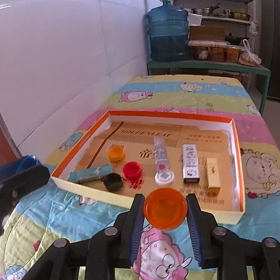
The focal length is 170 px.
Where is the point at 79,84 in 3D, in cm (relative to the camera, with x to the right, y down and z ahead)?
(-18.2, -16.4, 46.5)

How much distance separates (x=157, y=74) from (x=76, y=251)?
1.25 metres

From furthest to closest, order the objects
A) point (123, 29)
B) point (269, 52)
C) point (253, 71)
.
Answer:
point (269, 52) → point (253, 71) → point (123, 29)

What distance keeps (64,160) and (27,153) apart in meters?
0.10

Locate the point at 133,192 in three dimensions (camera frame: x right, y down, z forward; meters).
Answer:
(-0.011, 0.080, 0.253)

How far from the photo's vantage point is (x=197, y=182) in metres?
0.24

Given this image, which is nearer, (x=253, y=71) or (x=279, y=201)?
(x=279, y=201)

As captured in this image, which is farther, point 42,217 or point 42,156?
point 42,156

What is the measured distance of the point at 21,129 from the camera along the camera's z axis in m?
0.29

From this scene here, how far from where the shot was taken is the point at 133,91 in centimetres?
62.7

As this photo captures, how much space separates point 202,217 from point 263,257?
1.71 inches

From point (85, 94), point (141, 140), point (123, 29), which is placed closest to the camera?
point (141, 140)

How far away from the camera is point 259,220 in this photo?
172 mm

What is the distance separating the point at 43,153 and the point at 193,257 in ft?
1.20

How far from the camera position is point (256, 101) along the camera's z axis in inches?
62.91

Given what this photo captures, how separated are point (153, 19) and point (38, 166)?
111.1 centimetres

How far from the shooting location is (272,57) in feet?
4.35

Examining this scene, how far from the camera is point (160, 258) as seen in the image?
0.541 ft

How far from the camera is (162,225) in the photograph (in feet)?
0.34

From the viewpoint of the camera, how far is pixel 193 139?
0.33m

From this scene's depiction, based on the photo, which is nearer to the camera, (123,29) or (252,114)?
(252,114)

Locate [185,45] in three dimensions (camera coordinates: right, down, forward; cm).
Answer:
(27.7, -63.1, 97.5)

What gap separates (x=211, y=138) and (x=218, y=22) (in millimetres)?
2184
